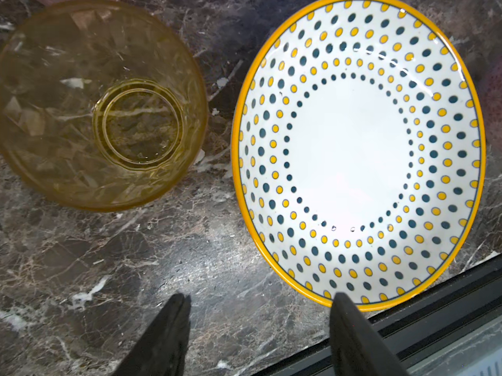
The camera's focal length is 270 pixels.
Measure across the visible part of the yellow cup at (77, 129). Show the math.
True span ≈ 8.2 cm
Edge pixels: (34, 188), (159, 20)
Apparent span = √((159 − 34)² + (188 − 20)²) = 209 px
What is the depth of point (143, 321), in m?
0.202
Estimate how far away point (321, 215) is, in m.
0.205
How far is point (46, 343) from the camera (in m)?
0.187
